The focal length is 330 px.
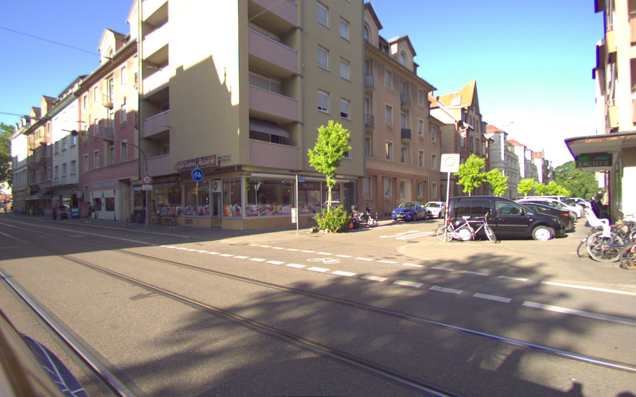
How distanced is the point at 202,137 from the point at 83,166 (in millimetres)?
25693

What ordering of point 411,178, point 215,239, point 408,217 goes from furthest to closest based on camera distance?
point 411,178 > point 408,217 > point 215,239

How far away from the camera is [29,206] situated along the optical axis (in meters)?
56.8

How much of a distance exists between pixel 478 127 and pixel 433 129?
1812 centimetres

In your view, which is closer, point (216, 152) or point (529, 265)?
point (529, 265)

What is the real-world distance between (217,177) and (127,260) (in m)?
10.2

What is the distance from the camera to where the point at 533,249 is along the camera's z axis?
9811 mm

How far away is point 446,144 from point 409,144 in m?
14.7

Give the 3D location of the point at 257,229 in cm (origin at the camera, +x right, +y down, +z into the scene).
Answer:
(-301, 171, 1790)

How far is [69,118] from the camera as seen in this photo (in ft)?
130

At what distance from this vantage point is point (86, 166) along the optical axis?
36.1m

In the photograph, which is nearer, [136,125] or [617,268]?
[617,268]

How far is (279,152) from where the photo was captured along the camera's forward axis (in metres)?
18.5

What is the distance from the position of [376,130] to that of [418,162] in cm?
856

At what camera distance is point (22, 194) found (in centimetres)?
6057

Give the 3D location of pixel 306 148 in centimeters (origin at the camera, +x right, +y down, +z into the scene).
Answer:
(-41, -288, 2006)

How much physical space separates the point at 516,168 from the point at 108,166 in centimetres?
7836

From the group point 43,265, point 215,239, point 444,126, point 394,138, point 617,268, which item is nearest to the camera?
point 617,268

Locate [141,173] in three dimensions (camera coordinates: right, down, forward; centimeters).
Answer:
(-1243, -170, 2392)

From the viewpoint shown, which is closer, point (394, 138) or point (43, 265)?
point (43, 265)

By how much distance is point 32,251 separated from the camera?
11.0m

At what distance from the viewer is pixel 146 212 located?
25.8 meters

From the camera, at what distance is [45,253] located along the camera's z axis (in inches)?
413
